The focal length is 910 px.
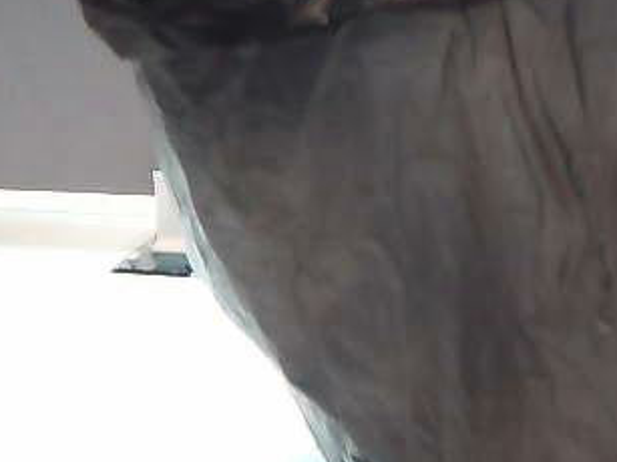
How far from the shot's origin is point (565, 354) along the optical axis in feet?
0.558

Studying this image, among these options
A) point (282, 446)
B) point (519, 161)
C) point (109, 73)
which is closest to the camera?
point (519, 161)

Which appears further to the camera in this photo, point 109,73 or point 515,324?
point 109,73

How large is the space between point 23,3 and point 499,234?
2.313ft

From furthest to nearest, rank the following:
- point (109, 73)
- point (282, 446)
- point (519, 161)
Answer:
point (109, 73) > point (282, 446) > point (519, 161)

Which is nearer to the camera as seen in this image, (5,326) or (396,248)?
(396,248)

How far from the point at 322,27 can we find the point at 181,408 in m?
0.368

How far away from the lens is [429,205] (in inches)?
6.56

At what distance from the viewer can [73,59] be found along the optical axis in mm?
793

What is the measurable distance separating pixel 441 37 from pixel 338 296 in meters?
0.061

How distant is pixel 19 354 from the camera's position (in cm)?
56.5

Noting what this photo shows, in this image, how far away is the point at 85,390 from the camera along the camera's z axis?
513mm

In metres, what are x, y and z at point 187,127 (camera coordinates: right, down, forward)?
(-0.022, -0.019, 0.170)

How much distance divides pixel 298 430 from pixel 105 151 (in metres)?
0.430

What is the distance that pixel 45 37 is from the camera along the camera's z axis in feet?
2.599

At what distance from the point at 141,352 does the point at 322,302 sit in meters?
0.390

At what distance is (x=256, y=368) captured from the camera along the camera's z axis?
531mm

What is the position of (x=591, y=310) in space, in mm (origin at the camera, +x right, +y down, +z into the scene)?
(51, 14, 163)

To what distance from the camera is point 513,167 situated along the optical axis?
157 millimetres

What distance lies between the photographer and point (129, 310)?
0.625m

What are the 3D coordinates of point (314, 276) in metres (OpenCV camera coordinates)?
(0.001, 0.009, 0.185)

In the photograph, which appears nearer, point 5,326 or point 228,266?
point 228,266
